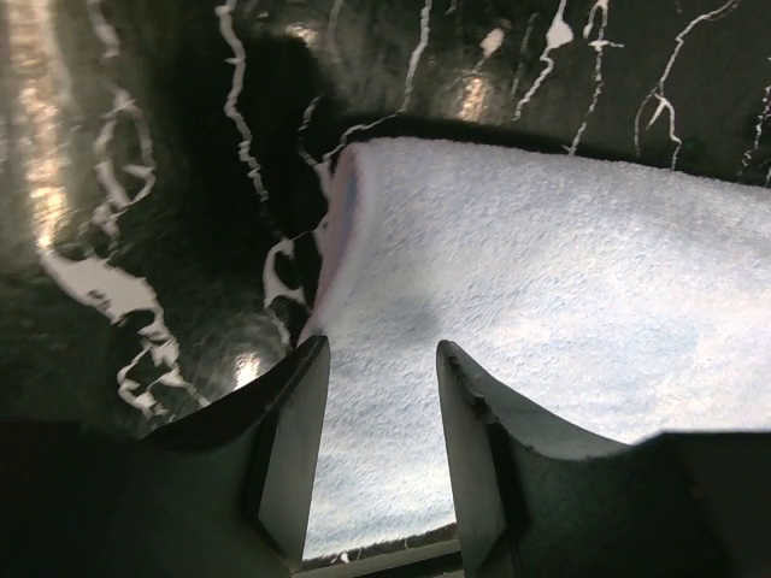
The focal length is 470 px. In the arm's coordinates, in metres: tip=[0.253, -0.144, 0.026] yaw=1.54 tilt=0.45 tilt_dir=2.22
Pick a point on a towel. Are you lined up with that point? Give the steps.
Towel: at (606, 285)
Where the gripper would land: (374, 341)
Error right in the image ≈ 0.088 m
Error up in the image ≈ 0.008 m
Image right, in the arm's axes = (cos(yaw), sin(yaw)) = (cos(1.54), sin(1.54)) = (0.031, 1.000)
Image up, in the arm's axes = (-sin(yaw), cos(yaw)) = (-1.000, 0.031)
Move = error right × image right + error up × image up = 0.088 × (0.031, 1.000) + 0.008 × (-1.000, 0.031) = (-0.005, 0.088) m
Goal = tip + move = (0.253, -0.144) + (-0.005, 0.088) = (0.248, -0.056) m
Length of the move = √((-0.005)² + 0.088²) = 0.088 m
Lined up (within 0.02 m)? 0.088 ≥ 0.02, so no
